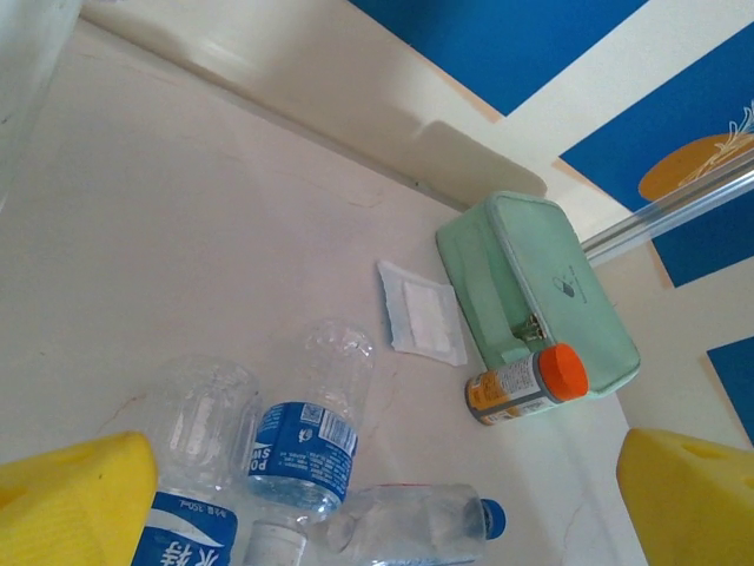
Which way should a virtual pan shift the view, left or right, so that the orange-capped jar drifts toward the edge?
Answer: left
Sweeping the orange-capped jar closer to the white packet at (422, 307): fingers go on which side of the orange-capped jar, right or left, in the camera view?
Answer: right
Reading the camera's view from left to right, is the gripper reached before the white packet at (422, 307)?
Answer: yes
